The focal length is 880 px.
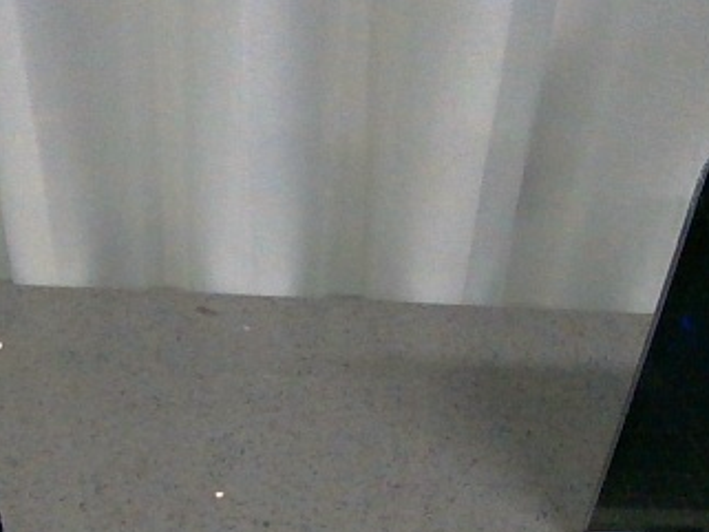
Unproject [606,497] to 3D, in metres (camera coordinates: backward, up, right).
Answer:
(-0.422, -0.110, 0.119)

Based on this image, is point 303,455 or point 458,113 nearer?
point 303,455

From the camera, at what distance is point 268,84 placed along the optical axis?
0.56 meters

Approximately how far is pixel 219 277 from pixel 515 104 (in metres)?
0.23

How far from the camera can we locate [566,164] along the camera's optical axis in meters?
0.62

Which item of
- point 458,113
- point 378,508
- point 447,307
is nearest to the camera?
point 378,508

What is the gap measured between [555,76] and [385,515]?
1.011ft

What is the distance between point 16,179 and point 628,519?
0.43 metres

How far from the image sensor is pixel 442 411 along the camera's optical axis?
0.53m

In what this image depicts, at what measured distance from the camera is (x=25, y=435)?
1.549 ft

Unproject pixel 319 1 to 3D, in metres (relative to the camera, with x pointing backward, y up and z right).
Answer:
(-0.548, 0.160, -0.022)

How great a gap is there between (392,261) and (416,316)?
4.4cm

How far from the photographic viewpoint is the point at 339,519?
43.9cm

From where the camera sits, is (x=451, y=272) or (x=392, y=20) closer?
(x=392, y=20)

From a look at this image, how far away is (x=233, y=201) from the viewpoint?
0.59 metres

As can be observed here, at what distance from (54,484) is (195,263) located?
227 mm

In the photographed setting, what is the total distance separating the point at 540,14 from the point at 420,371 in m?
0.23

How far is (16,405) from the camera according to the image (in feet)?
1.63

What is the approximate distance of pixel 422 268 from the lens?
0.64 metres

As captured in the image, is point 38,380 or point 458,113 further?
point 458,113

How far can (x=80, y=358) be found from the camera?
0.55 metres

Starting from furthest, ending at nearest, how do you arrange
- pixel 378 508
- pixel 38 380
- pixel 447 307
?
pixel 447 307
pixel 38 380
pixel 378 508

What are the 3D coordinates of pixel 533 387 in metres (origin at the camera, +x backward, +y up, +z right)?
(-0.562, -0.077, 0.112)
